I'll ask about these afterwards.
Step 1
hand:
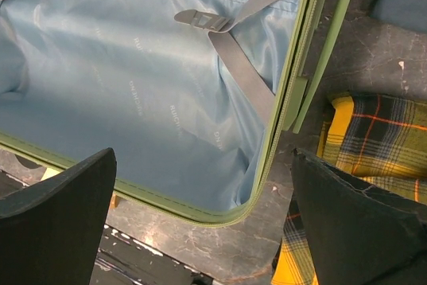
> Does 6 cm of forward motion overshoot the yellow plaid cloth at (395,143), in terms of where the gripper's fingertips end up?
no
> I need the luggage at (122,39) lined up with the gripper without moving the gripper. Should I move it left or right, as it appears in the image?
right
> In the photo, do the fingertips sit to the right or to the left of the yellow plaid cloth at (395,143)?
left
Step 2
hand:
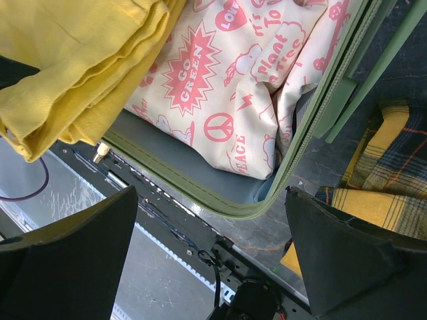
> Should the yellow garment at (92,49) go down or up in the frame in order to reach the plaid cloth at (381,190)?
down
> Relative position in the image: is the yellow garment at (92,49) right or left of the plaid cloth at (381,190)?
left
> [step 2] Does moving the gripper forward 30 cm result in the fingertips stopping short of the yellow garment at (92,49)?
no
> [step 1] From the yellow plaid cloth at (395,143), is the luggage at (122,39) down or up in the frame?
up
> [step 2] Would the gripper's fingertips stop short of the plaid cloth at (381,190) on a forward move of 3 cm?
yes
